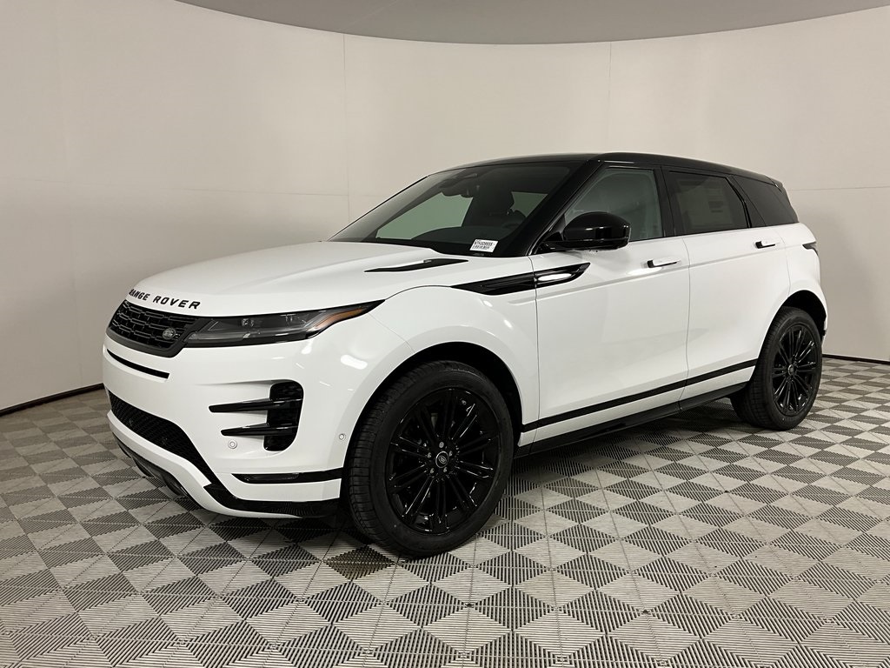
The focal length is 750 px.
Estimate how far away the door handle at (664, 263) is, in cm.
350.4
